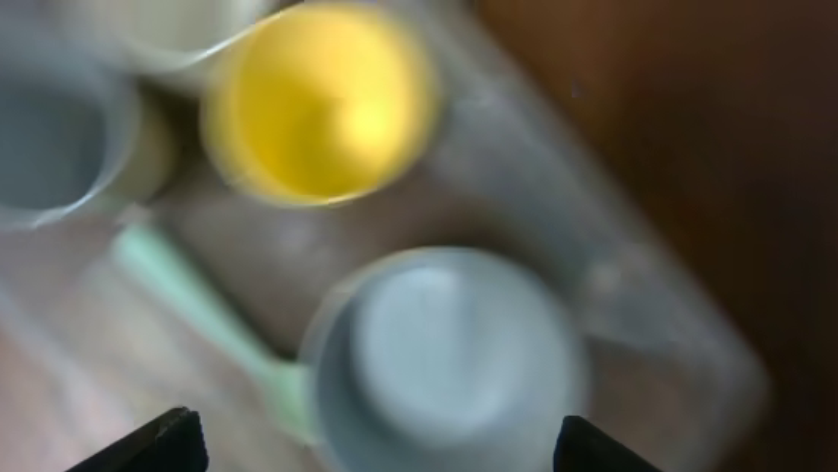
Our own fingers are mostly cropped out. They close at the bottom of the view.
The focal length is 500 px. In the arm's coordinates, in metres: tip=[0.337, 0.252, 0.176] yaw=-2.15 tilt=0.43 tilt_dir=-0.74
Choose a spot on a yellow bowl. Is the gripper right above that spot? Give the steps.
Yellow bowl: pixel (321, 104)
Spot straight below the gripper: (350, 330)
Error right in the image ≈ -0.016 m
Error up in the image ≈ 0.122 m
Image right, in the arm's axes = (cos(yaw), sin(yaw)) = (cos(-2.15), sin(-2.15)) = (-0.547, -0.837)
Image up, in the arm's axes = (-sin(yaw), cos(yaw)) = (0.837, -0.547)
Move = error right × image right + error up × image up = -0.016 × (-0.547, -0.837) + 0.122 × (0.837, -0.547) = (0.111, -0.053) m
New position = tip + move = (0.337, 0.252) + (0.111, -0.053) = (0.448, 0.199) m
Length of the move = √(0.111² + (-0.053)²) = 0.123 m
Lined up (within 0.02 m)? 0.123 ≥ 0.02, so no
